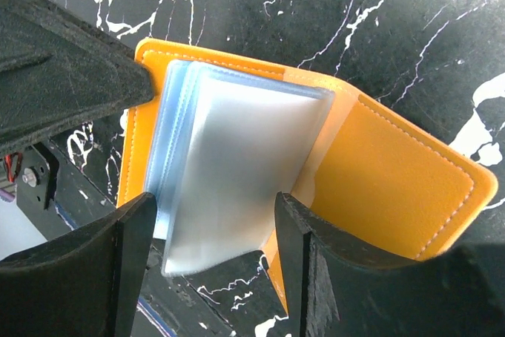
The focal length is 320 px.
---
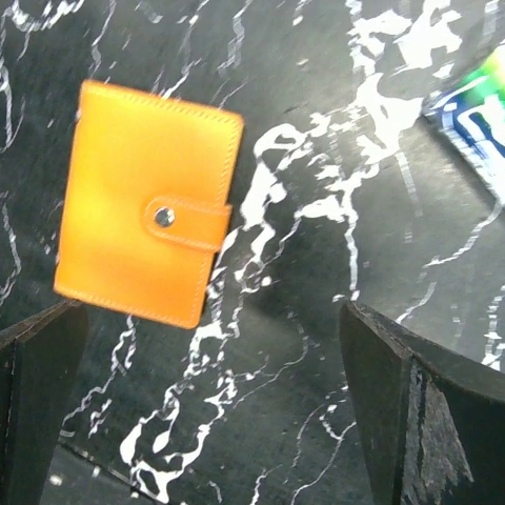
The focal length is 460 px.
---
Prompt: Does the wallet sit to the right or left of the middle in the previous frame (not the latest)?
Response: right

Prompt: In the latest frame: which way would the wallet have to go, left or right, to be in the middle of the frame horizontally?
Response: right

